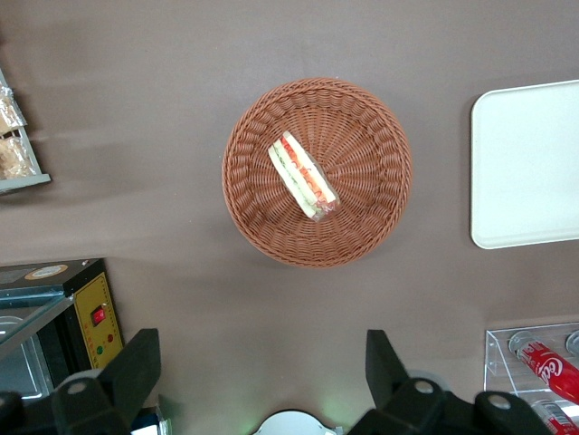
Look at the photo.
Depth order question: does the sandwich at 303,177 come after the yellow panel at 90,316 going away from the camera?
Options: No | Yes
No
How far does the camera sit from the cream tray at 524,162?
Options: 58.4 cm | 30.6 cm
58.4 cm
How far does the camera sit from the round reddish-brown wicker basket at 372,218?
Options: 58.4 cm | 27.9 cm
58.4 cm
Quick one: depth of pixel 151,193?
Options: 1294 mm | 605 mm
605 mm
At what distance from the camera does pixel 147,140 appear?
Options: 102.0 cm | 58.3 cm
58.3 cm
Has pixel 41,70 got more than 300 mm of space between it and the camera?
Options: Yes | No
Yes
